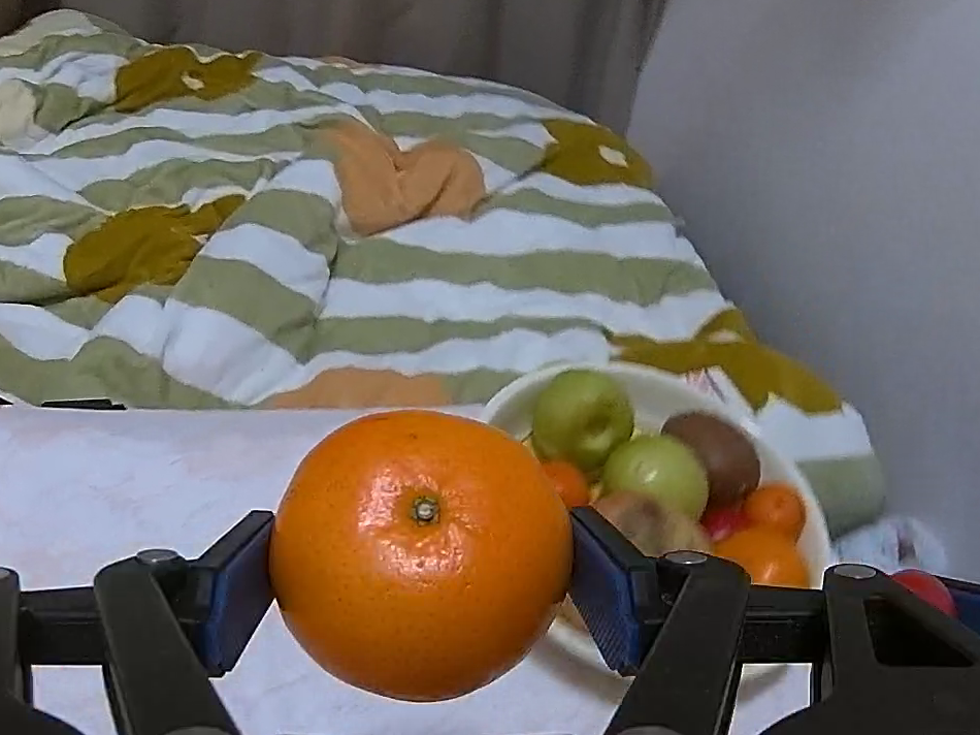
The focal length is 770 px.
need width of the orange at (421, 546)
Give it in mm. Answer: 53 millimetres.
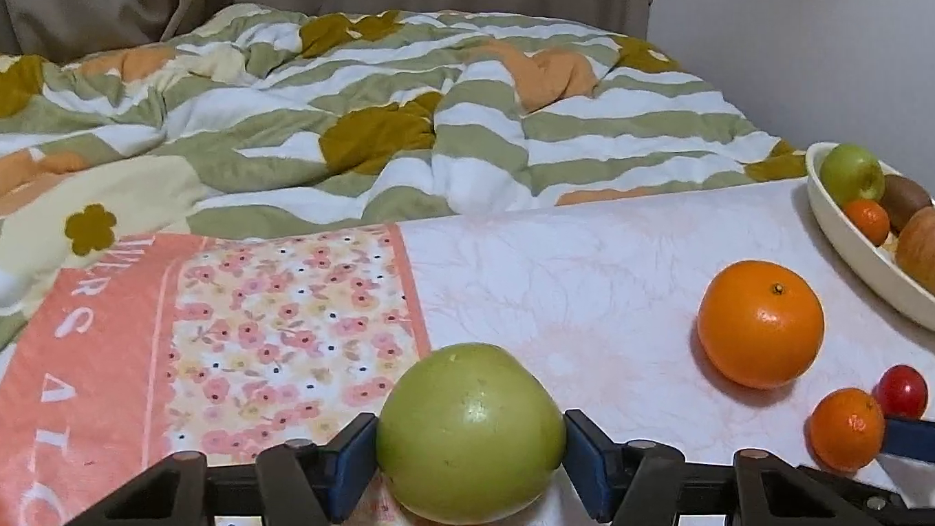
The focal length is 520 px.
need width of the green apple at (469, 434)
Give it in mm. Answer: 49 millimetres.
